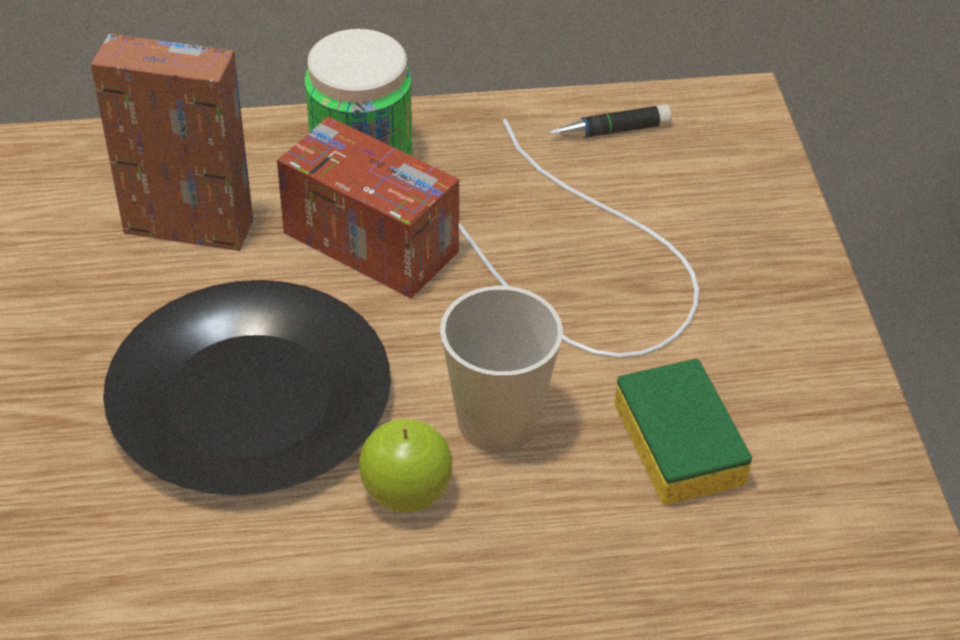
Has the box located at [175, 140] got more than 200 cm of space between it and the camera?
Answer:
Nope
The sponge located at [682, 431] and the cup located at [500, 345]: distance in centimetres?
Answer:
13.7 cm
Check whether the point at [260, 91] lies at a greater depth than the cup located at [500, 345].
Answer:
Yep
